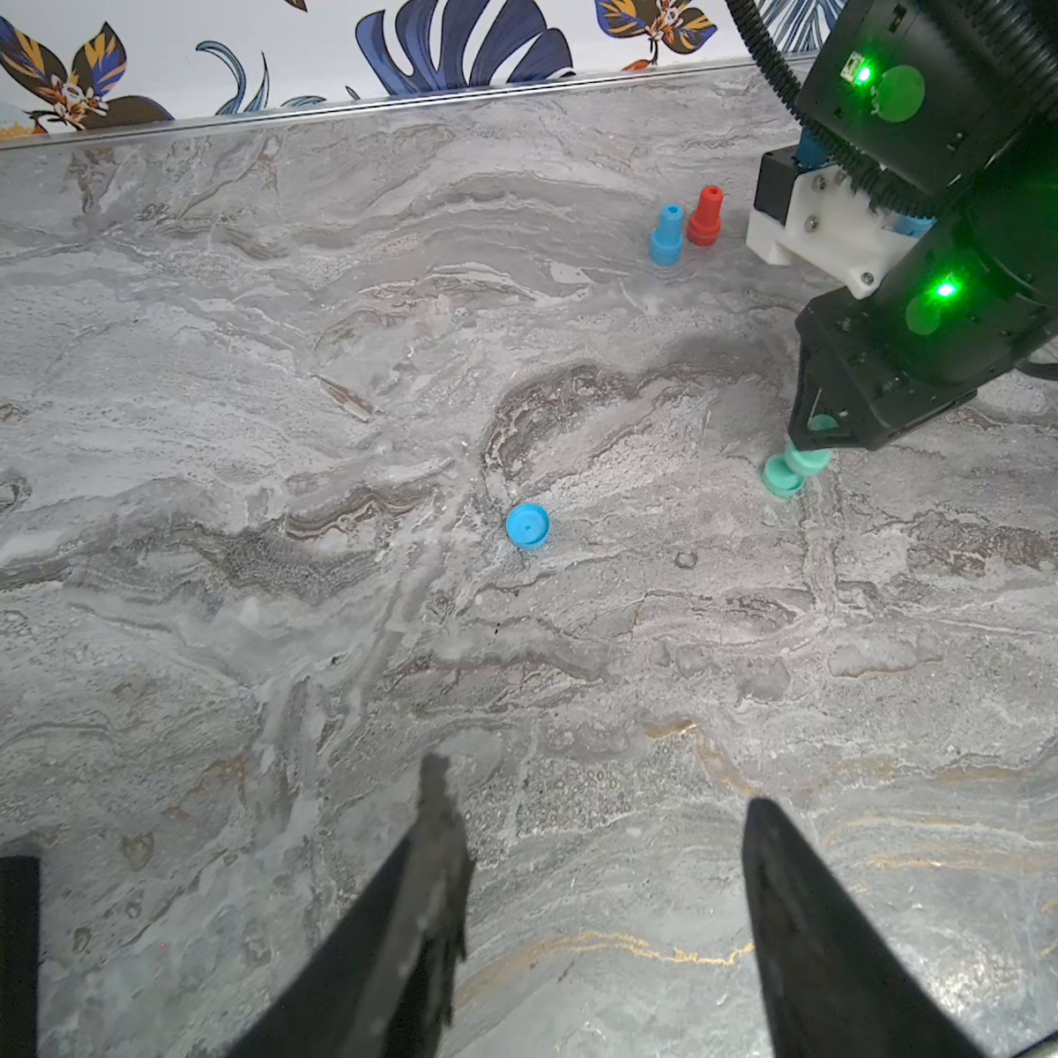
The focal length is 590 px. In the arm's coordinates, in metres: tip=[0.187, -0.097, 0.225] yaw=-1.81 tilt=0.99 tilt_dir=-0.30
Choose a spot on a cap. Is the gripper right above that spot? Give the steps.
Cap: at (784, 480)
Going straight down, the gripper lands at: (564, 853)
Offset right in the image ≈ 0.135 m
Offset up in the image ≈ 0.197 m
Image right, in the arm's axes = (cos(yaw), sin(yaw)) = (cos(-1.81), sin(-1.81)) = (-0.237, -0.972)
Image up, in the arm's axes = (-sin(yaw), cos(yaw)) = (0.972, -0.237)
Move = offset right * image right + offset up * image up = 0.135 * (-0.237, -0.972) + 0.197 * (0.972, -0.237) = (0.159, -0.178) m
New position = tip + move = (0.187, -0.097) + (0.159, -0.178) = (0.346, -0.275) m
Length of the move = sqrt(0.159^2 + (-0.178)^2) = 0.239 m
Lined up (within 0.02 m)? 0.239 >= 0.02, so no
